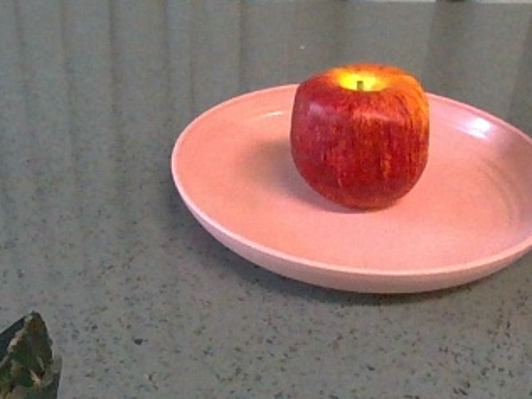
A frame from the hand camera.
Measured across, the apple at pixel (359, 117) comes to 66 millimetres.
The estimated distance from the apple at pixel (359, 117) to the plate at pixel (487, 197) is 94 millimetres.
